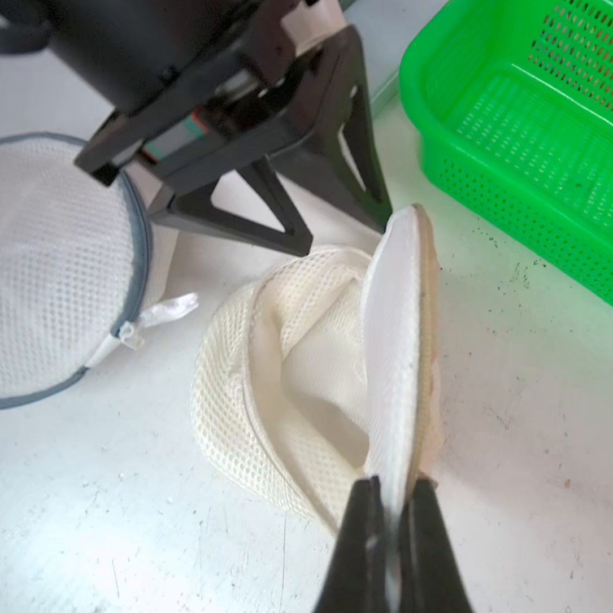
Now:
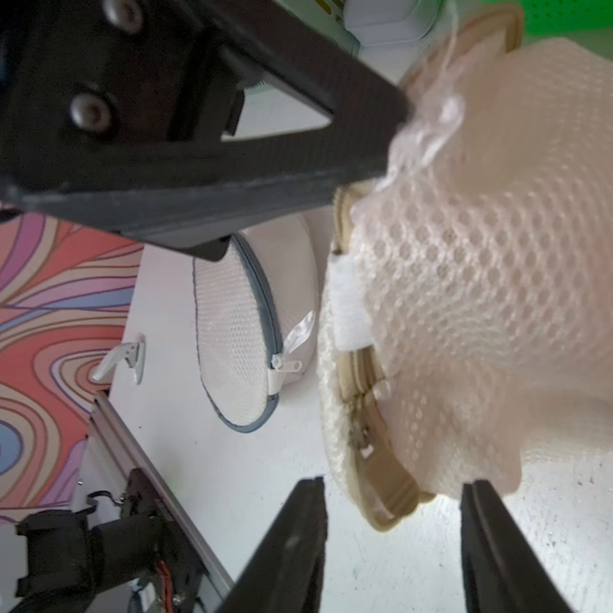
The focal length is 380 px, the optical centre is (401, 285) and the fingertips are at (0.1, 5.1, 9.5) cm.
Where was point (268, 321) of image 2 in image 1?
[140, 282]
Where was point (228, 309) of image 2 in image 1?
[74, 243]
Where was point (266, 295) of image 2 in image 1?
[148, 255]
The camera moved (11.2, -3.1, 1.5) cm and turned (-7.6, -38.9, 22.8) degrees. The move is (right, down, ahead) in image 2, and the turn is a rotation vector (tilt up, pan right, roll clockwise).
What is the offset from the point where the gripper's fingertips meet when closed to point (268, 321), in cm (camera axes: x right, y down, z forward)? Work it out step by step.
Same point in image 1: (140, 282)
Lens distortion: small
Without the rotation = (140, 282) rotated by (7.6, 38.9, -22.8) degrees = (431, 273)
Parallax in x = 431 − 268 = 163 px
Pixels from centre = 431 − 401 = 30 px
Depth = (focal length × move right − pixels from centre × move ahead) / parallax = (380 × 11.2 − 30 × 1.5) / 163 = (4256 − 45) / 163 = 4211 / 163 = 25.8 cm
Right of the camera ≈ -9.1 cm
Down from the camera ≈ 2.3 cm
Offset = (right, down, depth) − fingertips = (-9.1, 2.3, 25.8) − (0.1, 5.1, 9.5) = (-9.2, -2.8, 16.3) cm
Between the fingers? no
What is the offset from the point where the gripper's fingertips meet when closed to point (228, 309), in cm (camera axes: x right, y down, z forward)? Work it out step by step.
Same point in image 1: (74, 243)
Lens distortion: small
Without the rotation = (74, 243) rotated by (7.6, 38.9, -22.8) degrees = (381, 263)
Parallax in x = 381 − 228 = 153 px
Pixels from centre = 381 − 401 = -20 px
Depth = (focal length × move right − pixels from centre × move ahead) / parallax = (380 × 11.2 − (-20) × 1.5) / 153 = (4256 − (-30)) / 153 = 4286 / 153 = 28.0 cm
Right of the camera ≈ -12.7 cm
Down from the camera ≈ 1.6 cm
Offset = (right, down, depth) − fingertips = (-12.7, 1.6, 28.0) − (0.1, 5.1, 9.5) = (-12.8, -3.5, 18.5) cm
Between the fingers? no
